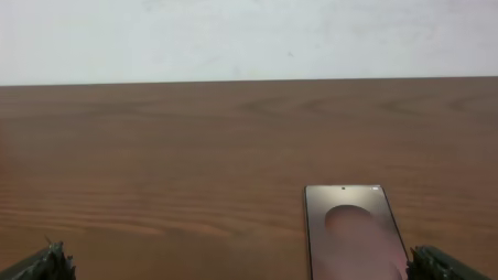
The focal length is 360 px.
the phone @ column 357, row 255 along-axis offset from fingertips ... 143 millimeters
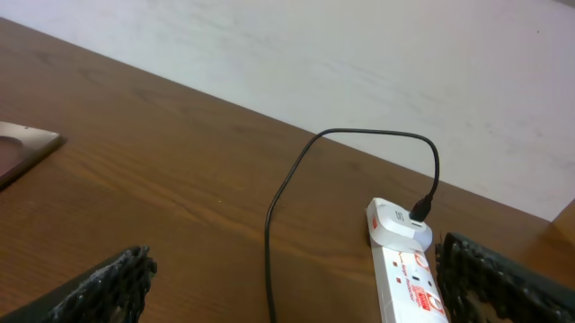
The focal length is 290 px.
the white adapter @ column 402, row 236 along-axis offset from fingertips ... 192 millimeters
